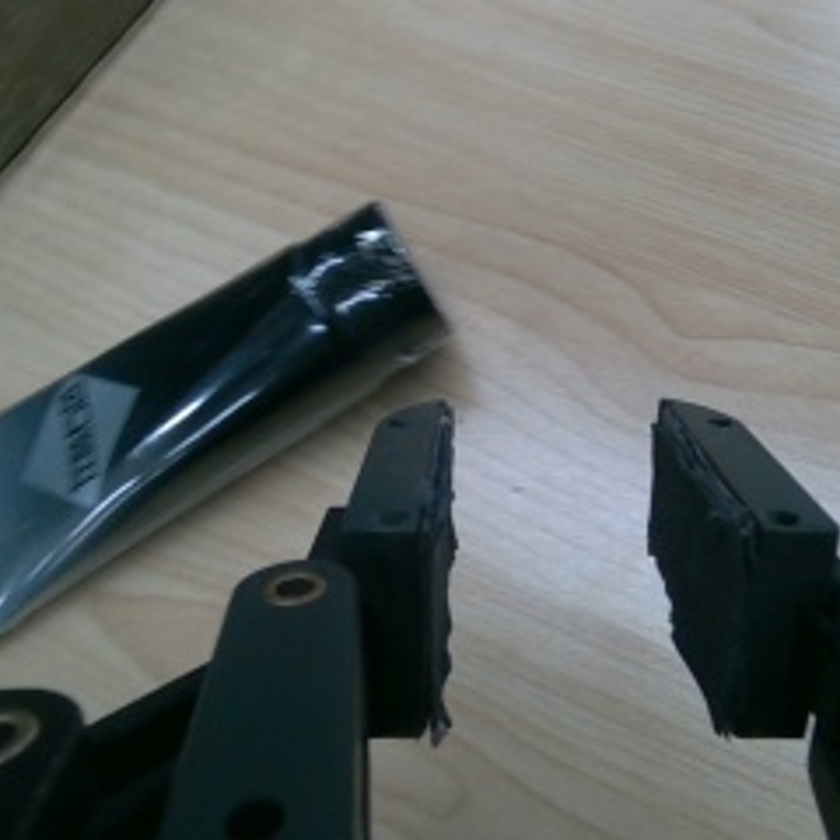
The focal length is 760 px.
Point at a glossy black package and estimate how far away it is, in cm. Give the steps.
Location: (117, 446)
Opposite edges: (108, 351), (202, 495)
Apparent size = sqrt((202 - 108)^2 + (495 - 351)^2) = 172 px
Actual size: about 4.2 cm
Distance = focal length * actual size / apparent size = 760 * 4.2 / 172 = 18.6 cm
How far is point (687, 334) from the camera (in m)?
0.19
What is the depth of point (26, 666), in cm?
18.3
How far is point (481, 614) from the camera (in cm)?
17.4
